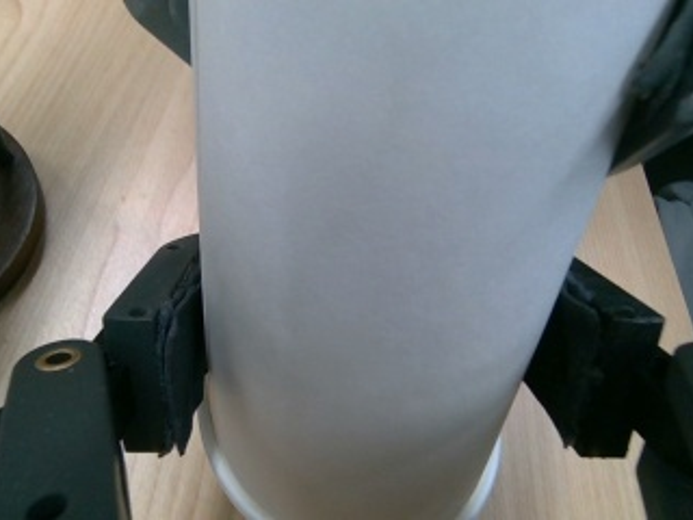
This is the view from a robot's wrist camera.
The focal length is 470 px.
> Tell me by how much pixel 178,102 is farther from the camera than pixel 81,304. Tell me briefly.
by 5.8 cm
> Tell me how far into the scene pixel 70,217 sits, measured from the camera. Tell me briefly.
17.3 cm, roughly.
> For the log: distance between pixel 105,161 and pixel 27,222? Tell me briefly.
About 4.5 cm, straight-line.
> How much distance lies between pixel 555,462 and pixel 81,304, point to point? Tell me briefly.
Best guess: 17.9 cm.
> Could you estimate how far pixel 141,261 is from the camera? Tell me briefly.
17.2 cm.
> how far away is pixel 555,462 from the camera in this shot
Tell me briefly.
Looks like 17.6 cm.
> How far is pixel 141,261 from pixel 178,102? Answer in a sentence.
It comes to 8.7 cm.
